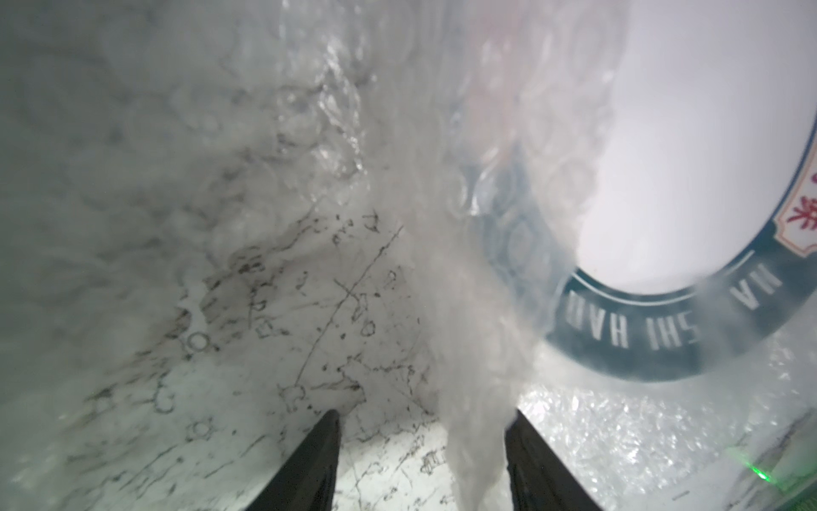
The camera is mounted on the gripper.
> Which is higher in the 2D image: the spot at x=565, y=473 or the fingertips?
the fingertips
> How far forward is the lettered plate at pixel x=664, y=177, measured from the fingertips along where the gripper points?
29 millimeters
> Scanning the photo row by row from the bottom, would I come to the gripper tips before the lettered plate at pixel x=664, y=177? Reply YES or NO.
YES
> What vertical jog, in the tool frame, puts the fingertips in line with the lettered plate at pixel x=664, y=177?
up 69 millimeters
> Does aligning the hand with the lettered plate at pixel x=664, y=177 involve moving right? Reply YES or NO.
YES
